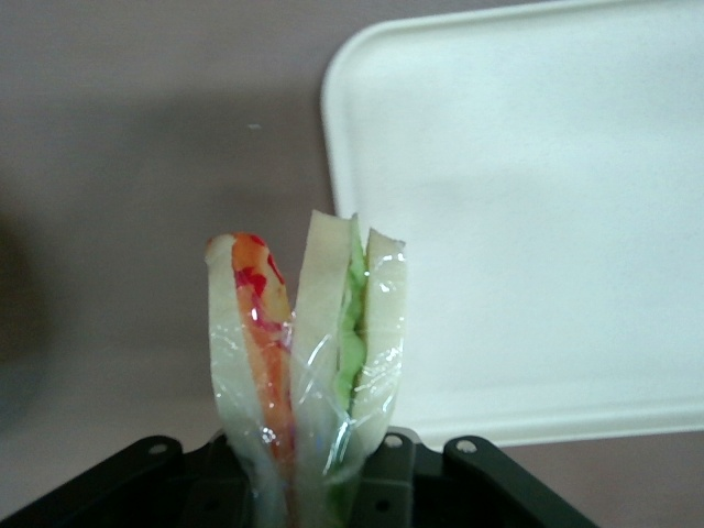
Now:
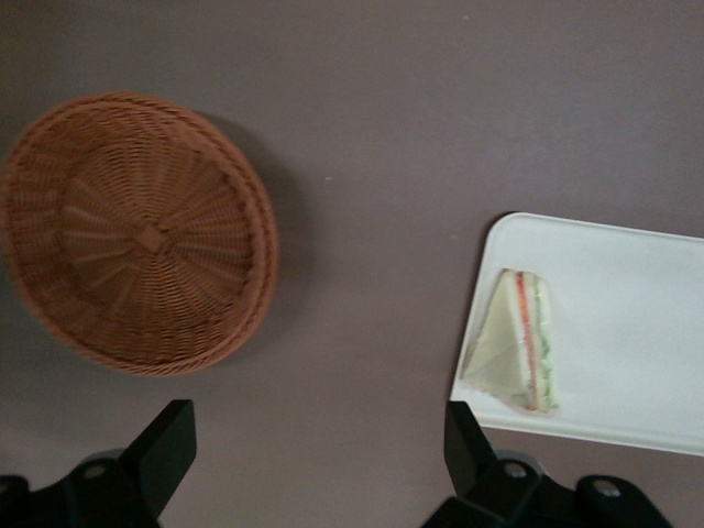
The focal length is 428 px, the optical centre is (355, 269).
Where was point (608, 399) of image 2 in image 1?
[647, 359]
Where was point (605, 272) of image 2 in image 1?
[602, 122]
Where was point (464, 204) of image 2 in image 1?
[252, 49]
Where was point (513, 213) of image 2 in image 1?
[360, 40]
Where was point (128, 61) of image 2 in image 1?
out of view
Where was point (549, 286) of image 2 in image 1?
[488, 183]
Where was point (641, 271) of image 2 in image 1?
[685, 97]
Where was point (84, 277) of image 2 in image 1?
out of view
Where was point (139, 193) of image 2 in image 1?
out of view
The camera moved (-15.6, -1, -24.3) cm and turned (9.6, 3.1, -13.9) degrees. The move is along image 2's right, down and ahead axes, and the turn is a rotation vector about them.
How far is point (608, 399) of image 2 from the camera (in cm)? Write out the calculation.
Match in image 1: (647, 359)
Lens distortion: small
With the camera's turn undone = (647, 359) rotated by (-9.6, -3.1, 13.9) degrees = (592, 501)
Shift in y = 501 - 399 = 102 px
Pixels from centre = 501 - 269 = 232 px
Depth = (focal length * move down - pixels from centre * move ahead) / shift = (428 * (-1) - 232 * (-24.3)) / 102 = (-428 - (-5637.6)) / 102 = 5209.6 / 102 = 51.1 cm
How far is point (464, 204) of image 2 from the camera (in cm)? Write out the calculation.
Match in image 1: (252, 49)
Lens distortion: small
With the camera's turn undone = (252, 49) rotated by (-9.6, -3.1, 13.9) degrees = (280, 111)
Shift in x = 280 - 464 = -184 px
Pixels from centre = 280 - 355 = -75 px
Depth = (focal length * move right - pixels from centre * move ahead) / shift = (428 * (-15.6) - (-75) * (-24.3)) / (-184) = (-6676.8 - 1822.5) / (-184) = -8499.3 / (-184) = 46.2 cm
